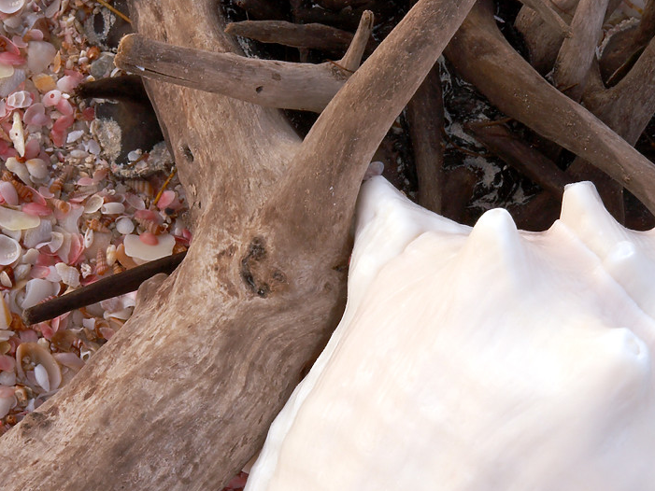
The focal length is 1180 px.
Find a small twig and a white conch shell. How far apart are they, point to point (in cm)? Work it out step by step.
Small twig: pixel (101, 288), depth ≈ 34.5 cm
White conch shell: pixel (526, 446), depth ≈ 25.1 cm
Offset in the image plane ≈ 11.8 cm
Depth offset = 34.5 − 25.1 = 9.4 cm
Total distance = √(offset in the image plane² + depth offset²) = √(11.8² + 9.4²) = 15.1 cm
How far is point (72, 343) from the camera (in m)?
0.381
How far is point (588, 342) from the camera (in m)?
0.249
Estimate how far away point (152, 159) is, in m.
0.373
